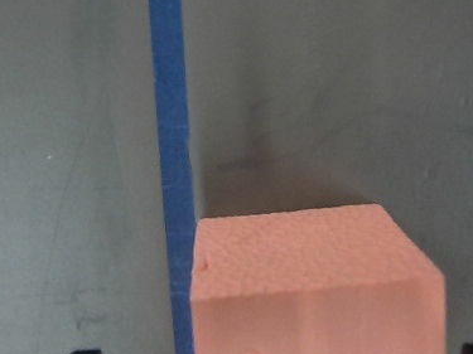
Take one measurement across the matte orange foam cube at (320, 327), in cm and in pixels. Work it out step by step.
Actual size ≈ 5.7 cm
Opposite edges: (195, 330), (445, 326)
Size in pixels = √((445 − 195)² + (330 − 326)²) = 250 px
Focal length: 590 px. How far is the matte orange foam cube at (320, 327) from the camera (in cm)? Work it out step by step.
Distance = focal length × actual size ÷ size in pixels = 590 × 5.7 ÷ 250 = 13.5 cm
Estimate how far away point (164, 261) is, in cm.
19.3
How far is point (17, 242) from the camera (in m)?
0.191
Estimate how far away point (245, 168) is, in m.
0.187
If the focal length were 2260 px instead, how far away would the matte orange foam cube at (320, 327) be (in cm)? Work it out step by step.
Distance = focal length × actual size ÷ size in pixels = 2260 × 5.7 ÷ 250 = 51.5 cm
